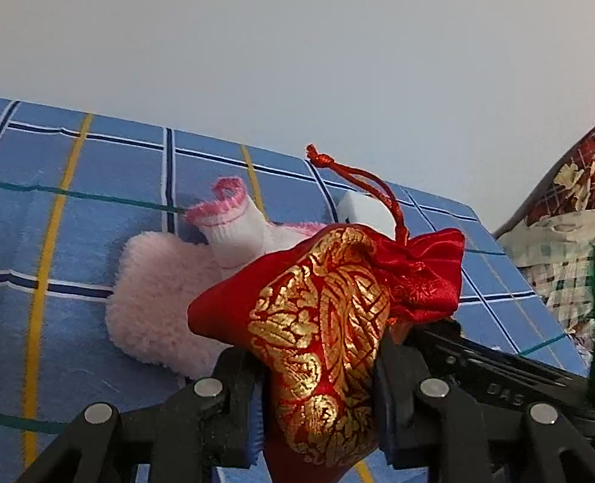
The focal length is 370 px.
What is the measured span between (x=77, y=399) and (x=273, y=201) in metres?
0.228

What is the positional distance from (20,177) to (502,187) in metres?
0.681

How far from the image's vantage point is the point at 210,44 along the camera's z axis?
0.948 ft

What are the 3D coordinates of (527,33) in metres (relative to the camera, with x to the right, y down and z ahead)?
(0.299, -0.269, 0.356)

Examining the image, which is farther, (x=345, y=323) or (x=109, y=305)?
(x=109, y=305)

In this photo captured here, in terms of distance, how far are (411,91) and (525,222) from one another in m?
0.455

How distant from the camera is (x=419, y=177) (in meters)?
0.498

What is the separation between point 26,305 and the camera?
0.494 ft

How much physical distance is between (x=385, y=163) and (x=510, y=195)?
324 mm

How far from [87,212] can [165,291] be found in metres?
0.099

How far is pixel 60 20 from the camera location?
224 millimetres

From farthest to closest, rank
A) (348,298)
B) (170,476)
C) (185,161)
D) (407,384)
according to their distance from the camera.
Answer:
(185,161) > (348,298) > (407,384) > (170,476)

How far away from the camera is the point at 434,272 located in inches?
4.84

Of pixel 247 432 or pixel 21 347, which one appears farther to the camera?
pixel 21 347

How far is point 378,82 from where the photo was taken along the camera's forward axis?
0.367 m

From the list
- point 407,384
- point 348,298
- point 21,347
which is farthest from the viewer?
point 21,347

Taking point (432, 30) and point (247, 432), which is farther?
point (432, 30)

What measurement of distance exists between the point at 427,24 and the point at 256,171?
24.1cm

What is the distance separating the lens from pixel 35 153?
0.740ft

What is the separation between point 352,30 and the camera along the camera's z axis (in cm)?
31.5

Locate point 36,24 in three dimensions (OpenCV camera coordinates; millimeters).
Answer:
(-229, -181, 216)

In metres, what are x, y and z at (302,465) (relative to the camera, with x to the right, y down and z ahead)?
(0.001, 0.062, 0.088)

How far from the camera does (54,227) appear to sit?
193 millimetres
